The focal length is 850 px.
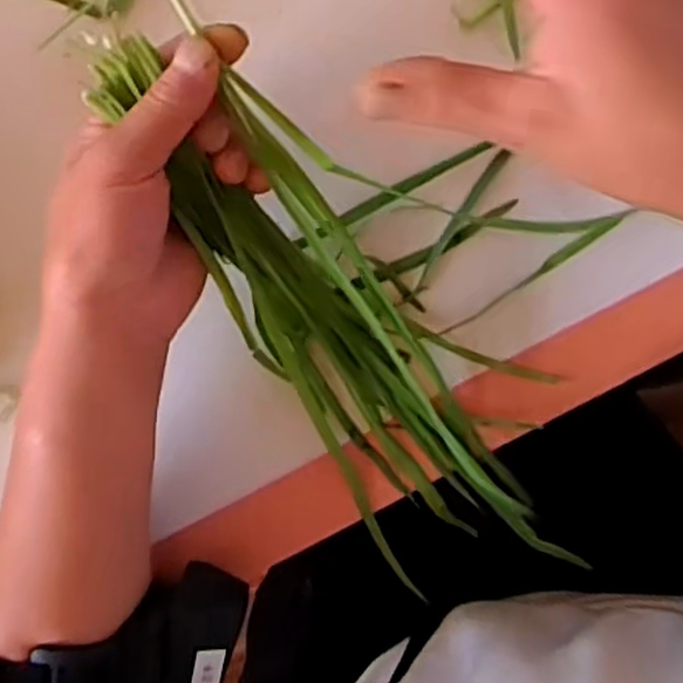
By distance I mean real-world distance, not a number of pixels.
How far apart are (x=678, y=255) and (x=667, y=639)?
0.526ft

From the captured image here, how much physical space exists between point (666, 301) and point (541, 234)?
0.202ft

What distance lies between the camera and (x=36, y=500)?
1.056ft

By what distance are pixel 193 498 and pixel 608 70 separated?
9.90 inches

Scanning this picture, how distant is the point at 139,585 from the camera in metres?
0.35

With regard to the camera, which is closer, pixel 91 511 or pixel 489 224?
pixel 91 511

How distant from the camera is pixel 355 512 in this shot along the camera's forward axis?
0.39 meters

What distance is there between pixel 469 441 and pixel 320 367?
7.5 centimetres

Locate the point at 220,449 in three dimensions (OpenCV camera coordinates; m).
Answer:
(-0.055, 0.049, 0.385)

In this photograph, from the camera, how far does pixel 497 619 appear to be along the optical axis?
36.4cm

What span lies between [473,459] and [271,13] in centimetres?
22.5

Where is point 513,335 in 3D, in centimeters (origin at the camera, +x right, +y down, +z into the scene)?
(7.8, -0.3, 38.8)

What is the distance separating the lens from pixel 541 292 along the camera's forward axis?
1.273ft

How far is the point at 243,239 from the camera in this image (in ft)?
1.13

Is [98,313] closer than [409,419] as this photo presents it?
Yes

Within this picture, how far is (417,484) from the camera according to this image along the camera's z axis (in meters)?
0.39

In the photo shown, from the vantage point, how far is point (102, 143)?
11.85 inches

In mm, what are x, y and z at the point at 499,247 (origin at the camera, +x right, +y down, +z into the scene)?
(72, -42, 385)

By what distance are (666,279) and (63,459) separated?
265mm

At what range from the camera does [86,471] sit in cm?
32.1
